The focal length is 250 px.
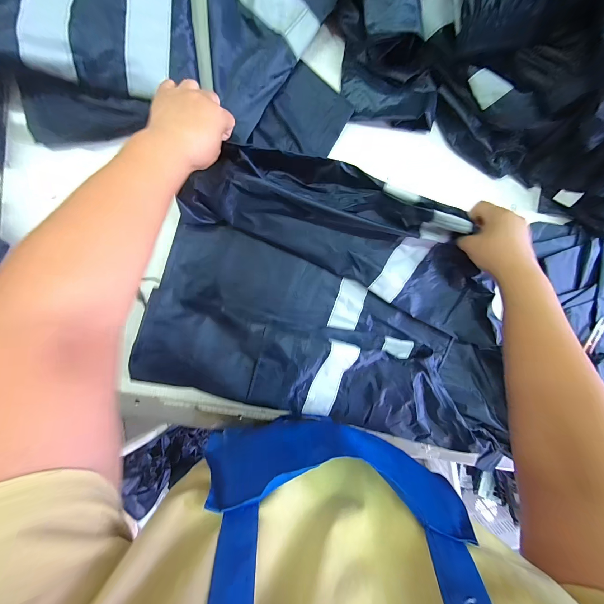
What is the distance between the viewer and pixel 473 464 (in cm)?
54.3

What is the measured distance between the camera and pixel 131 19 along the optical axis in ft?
1.083

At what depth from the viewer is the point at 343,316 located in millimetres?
460

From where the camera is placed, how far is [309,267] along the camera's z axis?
44.3 centimetres

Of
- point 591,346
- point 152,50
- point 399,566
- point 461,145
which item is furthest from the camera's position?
point 591,346

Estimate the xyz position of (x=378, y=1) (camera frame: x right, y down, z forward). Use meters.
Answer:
(0.102, -0.401, 0.339)

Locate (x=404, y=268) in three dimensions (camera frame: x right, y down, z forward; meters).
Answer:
(0.173, -0.057, 0.430)

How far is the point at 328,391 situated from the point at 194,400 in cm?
23.9

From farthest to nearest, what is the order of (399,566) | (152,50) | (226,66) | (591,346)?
(591,346) > (226,66) > (152,50) > (399,566)

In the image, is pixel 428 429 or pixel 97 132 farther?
pixel 428 429

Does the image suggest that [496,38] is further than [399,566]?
Yes

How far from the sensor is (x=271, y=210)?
15.45 inches

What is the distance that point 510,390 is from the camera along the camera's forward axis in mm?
305

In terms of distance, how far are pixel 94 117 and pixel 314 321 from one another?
453 mm

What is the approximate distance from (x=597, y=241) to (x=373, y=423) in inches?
21.02

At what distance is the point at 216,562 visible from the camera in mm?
143

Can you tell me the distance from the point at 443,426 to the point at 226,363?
413 mm

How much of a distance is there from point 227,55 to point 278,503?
0.559 metres

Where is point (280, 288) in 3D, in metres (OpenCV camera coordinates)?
(-0.038, -0.024, 0.443)

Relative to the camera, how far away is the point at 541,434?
0.258 metres

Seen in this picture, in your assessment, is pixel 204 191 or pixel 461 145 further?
pixel 461 145

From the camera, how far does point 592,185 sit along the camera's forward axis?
416mm

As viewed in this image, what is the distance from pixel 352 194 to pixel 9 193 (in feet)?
1.787
